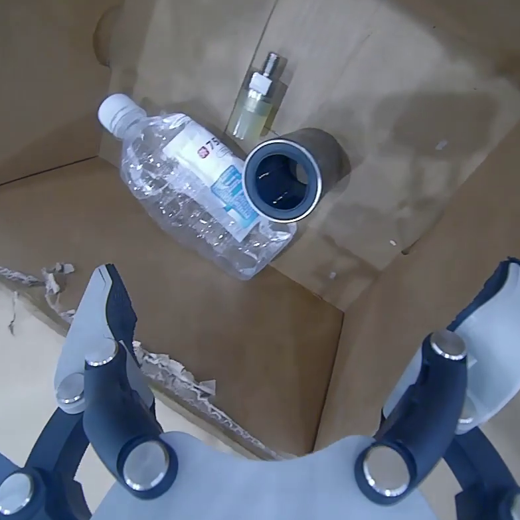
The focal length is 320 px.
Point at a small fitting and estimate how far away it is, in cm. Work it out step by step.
Location: (256, 99)
Edge pixels: (241, 143), (276, 55)
Span in the image = sqrt((276 - 241)**2 + (143 - 55)**2) = 95 px
Real span ~ 7.3 cm
Depth = focal length * real span / span in the image = 320 * 7.3 / 95 = 24.6 cm
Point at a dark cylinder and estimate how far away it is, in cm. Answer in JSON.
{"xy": [287, 176], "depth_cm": 23.5}
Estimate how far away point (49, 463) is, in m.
0.071
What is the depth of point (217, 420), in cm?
18.8
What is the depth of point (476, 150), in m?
0.211
